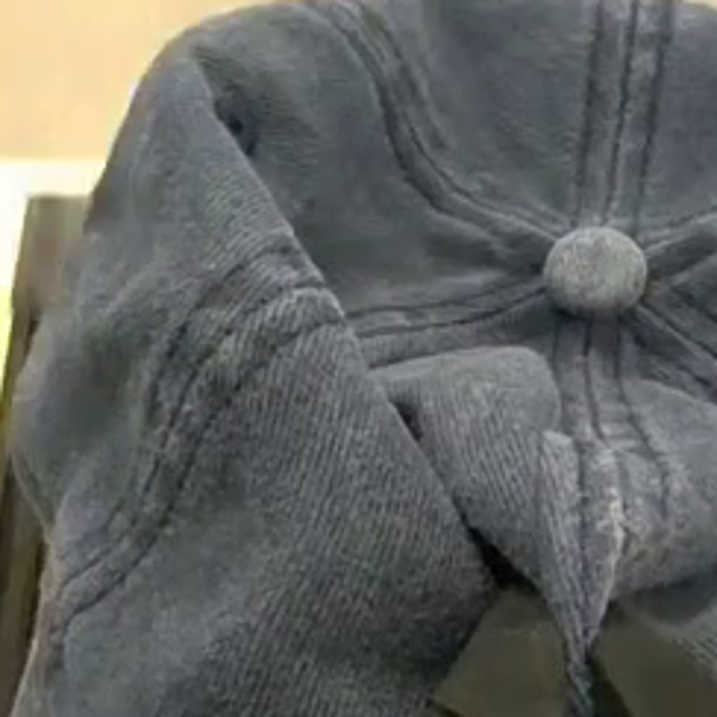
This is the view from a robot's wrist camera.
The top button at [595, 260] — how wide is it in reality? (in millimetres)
19 millimetres

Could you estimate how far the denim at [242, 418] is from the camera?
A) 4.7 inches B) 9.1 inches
A)

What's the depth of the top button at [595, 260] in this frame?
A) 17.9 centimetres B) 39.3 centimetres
A)

